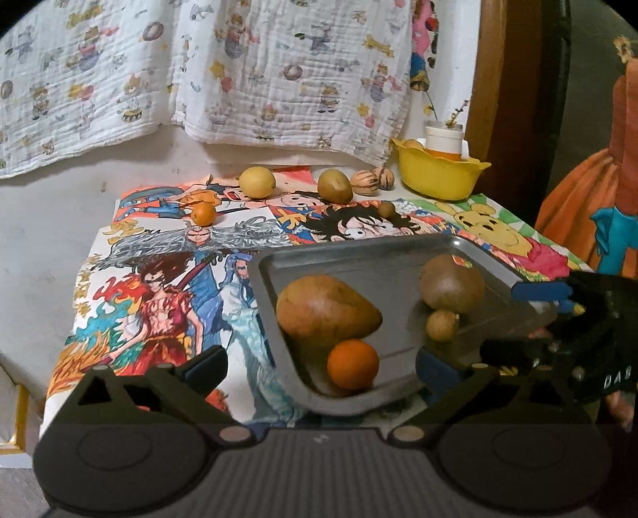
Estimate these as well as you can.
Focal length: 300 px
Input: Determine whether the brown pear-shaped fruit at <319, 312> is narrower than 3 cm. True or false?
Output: False
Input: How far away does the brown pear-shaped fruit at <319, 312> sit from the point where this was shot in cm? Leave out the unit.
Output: 19.5
